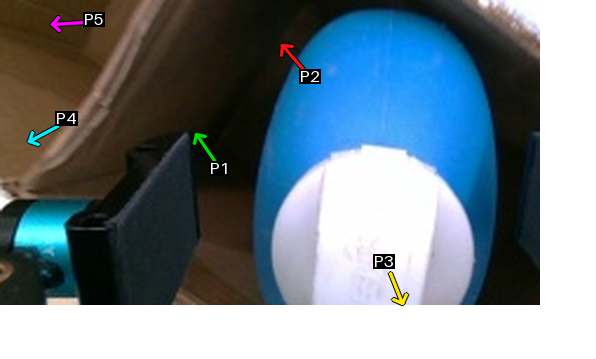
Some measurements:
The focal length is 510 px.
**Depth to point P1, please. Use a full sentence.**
Seen from the camera, point P1 lies at a depth of 22.6 centimeters.

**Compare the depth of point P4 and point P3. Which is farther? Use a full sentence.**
Of point P4 and point P3, the more distant from the viewpoint is point P4.

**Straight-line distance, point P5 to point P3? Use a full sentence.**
The distance of point P5 from point P3 is about 24.6 centimeters.

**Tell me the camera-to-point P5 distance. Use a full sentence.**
In camera coordinates, point P5 has a depth of 25.9 centimeters.

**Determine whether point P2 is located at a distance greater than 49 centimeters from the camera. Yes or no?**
No

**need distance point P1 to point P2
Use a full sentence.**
The vector from point P1 to point P2 has a length of 7.5 centimeters.

